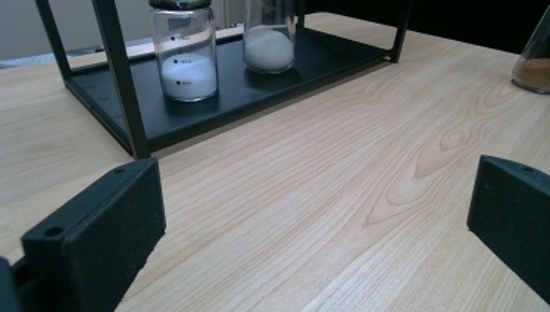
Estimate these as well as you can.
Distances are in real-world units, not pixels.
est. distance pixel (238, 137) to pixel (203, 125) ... 3.9 centimeters
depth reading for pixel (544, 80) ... 45.5 centimeters
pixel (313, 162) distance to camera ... 30.6 centimeters
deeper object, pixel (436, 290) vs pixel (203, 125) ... pixel (203, 125)
